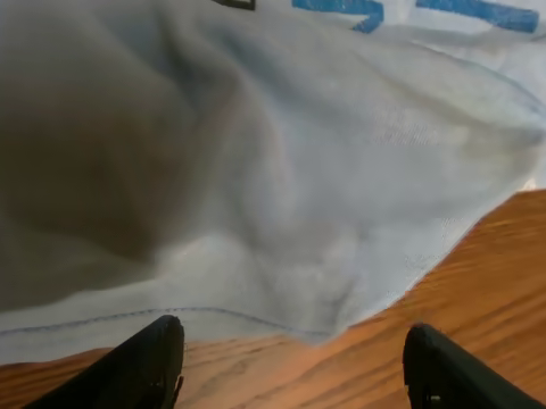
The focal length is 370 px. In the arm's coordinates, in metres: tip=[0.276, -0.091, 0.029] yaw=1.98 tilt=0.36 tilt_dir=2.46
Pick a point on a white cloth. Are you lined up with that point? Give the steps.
White cloth: pixel (221, 165)
Where the gripper would land: (257, 266)
Error right in the image ≈ -0.011 m
Error up in the image ≈ 0.037 m
Image right, in the arm's axes = (cos(yaw), sin(yaw)) = (cos(1.98), sin(1.98)) = (-0.398, 0.917)
Image up, in the arm's axes = (-sin(yaw), cos(yaw)) = (-0.917, -0.398)
Move = error right * image right + error up * image up = -0.011 * (-0.398, 0.917) + 0.037 * (-0.917, -0.398) = (-0.030, -0.025) m
New position = tip + move = (0.276, -0.091) + (-0.030, -0.025) = (0.246, -0.116) m
Length of the move = sqrt((-0.030)^2 + (-0.025)^2) = 0.039 m
Lined up (within 0.02 m)? 0.039 >= 0.02, so no
